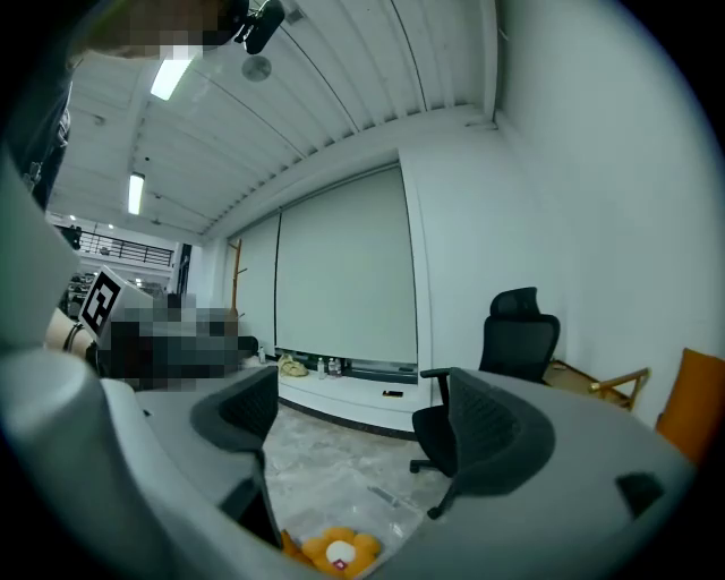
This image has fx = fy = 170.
In this image, the depth of the spot at pixel (495, 188) is roughly 3 feet.
Between the spot at pixel (330, 156) and the spot at pixel (235, 308), the one that comes first in depth is the spot at pixel (235, 308).
Relative to the camera, the spot at pixel (380, 210) sits at a depth of 5 feet.
